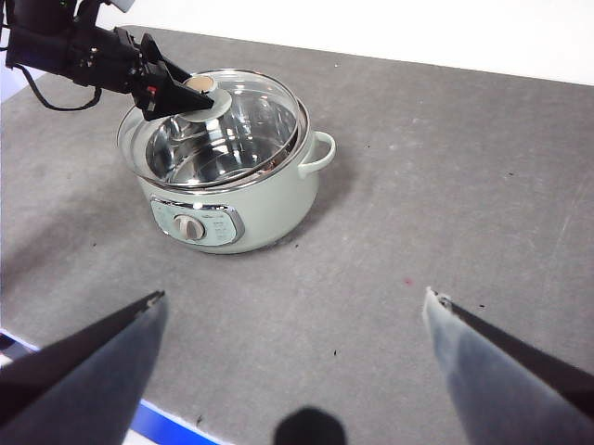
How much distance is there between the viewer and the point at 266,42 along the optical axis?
969 mm

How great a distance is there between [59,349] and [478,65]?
888 mm

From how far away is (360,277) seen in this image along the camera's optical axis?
1.769 ft

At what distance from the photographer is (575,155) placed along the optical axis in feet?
2.11

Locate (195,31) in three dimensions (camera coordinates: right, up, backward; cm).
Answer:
(-26.8, 46.6, -103.2)

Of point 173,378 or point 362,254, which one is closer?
point 173,378

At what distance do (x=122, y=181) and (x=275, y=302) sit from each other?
1.173 ft

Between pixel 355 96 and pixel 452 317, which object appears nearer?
pixel 452 317

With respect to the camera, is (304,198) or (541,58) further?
(541,58)

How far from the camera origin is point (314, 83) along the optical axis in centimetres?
83.6

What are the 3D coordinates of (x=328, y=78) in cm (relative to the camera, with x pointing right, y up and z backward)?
(4.8, 28.9, -84.5)

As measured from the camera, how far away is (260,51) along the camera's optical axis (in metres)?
0.94

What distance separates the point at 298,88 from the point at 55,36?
1.624 feet

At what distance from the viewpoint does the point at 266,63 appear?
902mm

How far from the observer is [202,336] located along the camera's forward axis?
505mm

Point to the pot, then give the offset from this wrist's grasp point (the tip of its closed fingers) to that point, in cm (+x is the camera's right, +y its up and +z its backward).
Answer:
(270, 209), offset (-4.2, 4.1, -38.2)

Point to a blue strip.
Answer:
(162, 427)

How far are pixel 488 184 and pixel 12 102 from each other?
3.117 ft

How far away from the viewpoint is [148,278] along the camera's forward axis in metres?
0.57
